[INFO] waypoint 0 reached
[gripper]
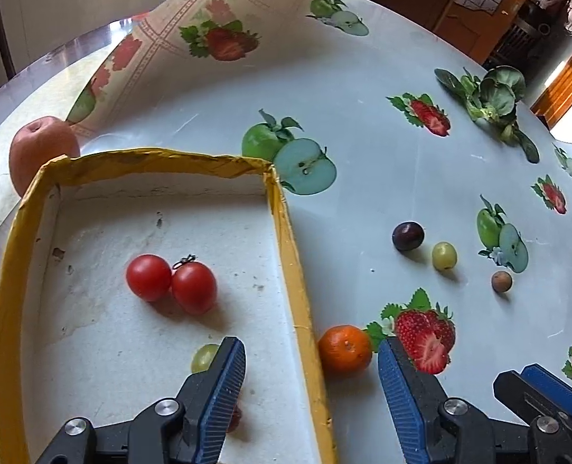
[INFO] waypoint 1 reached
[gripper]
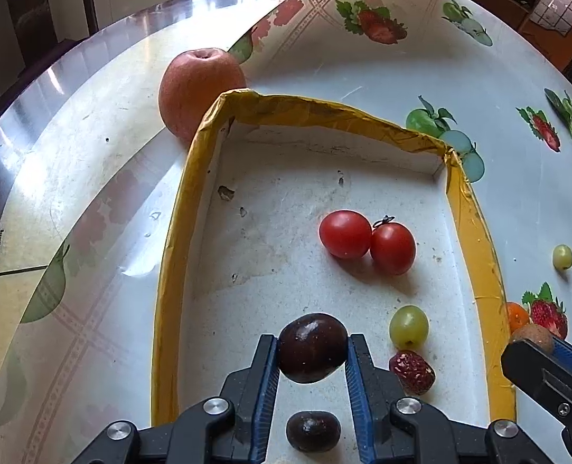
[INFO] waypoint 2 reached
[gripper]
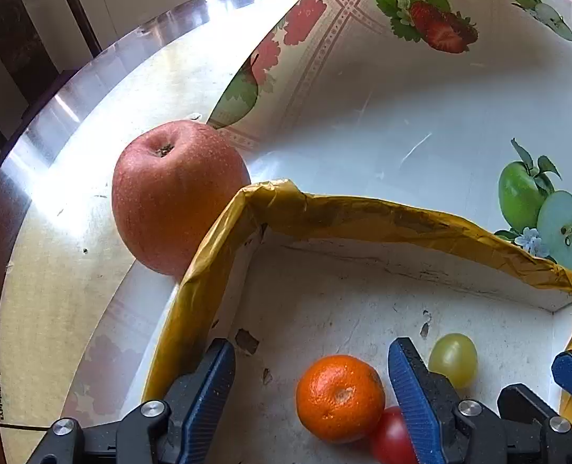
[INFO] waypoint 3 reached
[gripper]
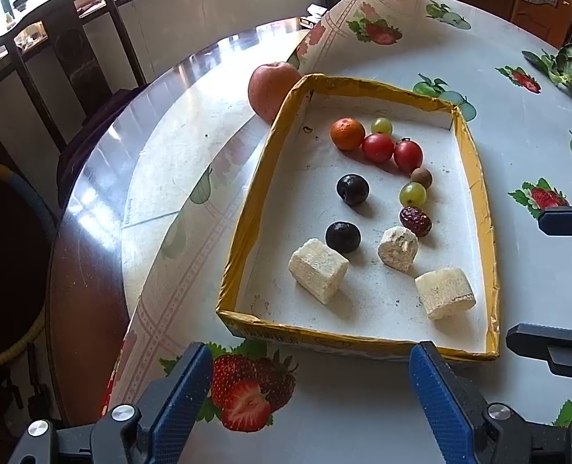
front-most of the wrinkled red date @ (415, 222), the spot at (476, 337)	The spot at (476, 337).
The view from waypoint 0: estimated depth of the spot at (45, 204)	195 millimeters.
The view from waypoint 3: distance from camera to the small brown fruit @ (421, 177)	280 millimeters.
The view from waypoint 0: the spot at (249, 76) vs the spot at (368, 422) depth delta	133 millimeters.
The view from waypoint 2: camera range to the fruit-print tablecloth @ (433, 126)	186 millimeters.
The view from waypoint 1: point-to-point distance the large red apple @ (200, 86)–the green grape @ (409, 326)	206 millimeters.
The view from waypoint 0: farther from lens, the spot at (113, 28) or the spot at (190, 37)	The spot at (113, 28).
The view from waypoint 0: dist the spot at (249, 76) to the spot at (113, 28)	411 millimeters.
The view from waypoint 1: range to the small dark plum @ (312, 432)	133 millimeters.
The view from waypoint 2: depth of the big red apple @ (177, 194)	121 millimeters.
